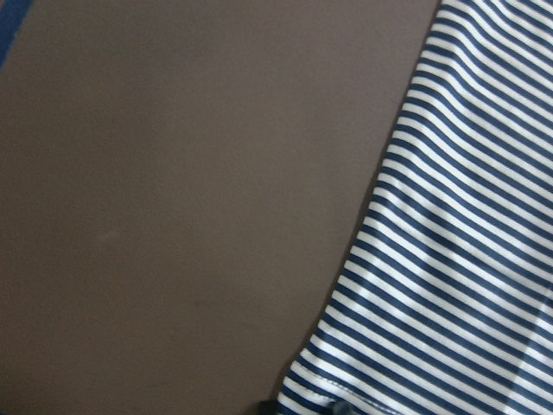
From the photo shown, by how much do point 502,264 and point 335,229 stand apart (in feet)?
0.264

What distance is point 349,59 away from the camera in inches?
6.82

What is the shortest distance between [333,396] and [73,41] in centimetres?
18.0

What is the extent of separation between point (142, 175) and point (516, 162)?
0.555 feet

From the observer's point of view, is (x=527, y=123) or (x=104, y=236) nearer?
(x=104, y=236)

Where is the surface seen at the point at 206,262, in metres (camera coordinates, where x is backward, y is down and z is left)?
(-0.163, 0.021, 0.028)

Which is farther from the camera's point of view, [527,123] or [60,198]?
[527,123]

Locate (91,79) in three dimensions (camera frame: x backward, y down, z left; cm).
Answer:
(-16.4, -5.3, 7.6)

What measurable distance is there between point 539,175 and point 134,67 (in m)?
0.188

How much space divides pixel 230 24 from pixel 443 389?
181mm

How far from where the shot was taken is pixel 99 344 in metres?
0.156

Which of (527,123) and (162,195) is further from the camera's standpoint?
(527,123)

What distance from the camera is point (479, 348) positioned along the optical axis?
17.7 centimetres

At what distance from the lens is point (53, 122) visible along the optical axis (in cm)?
16.1

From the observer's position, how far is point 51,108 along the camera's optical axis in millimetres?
162

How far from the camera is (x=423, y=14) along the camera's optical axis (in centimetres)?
18.2

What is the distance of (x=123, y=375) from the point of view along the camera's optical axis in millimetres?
156

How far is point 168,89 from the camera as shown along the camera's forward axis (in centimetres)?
16.6

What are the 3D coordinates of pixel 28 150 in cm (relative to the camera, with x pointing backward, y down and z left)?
(-16.0, -2.4, 9.9)

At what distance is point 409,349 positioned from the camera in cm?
17.2

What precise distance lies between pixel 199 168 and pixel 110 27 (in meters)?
0.069
